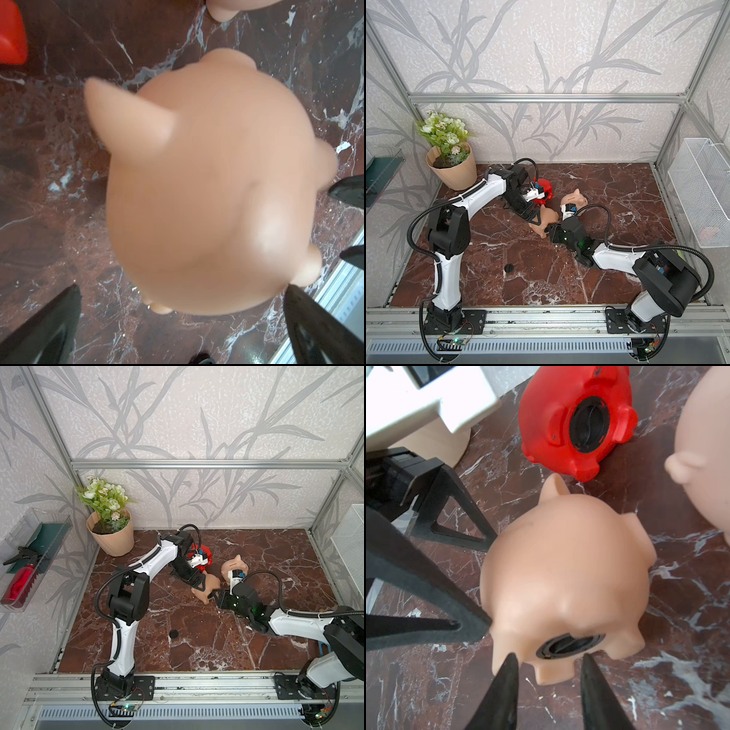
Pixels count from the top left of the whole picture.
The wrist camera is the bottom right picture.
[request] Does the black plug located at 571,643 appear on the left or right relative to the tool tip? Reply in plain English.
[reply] My answer: right.
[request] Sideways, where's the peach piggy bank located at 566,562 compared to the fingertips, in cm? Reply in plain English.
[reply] Approximately 0.9 centimetres to the right.
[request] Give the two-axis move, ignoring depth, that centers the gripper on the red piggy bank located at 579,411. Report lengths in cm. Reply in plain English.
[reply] Move the gripper 2.6 centimetres to the right and 9.6 centimetres up.
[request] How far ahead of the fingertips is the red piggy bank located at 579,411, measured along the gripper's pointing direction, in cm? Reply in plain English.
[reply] Around 15.2 centimetres forward.
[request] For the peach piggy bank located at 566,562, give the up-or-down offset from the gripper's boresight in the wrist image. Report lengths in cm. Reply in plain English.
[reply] 2.8 centimetres up in the tool frame.
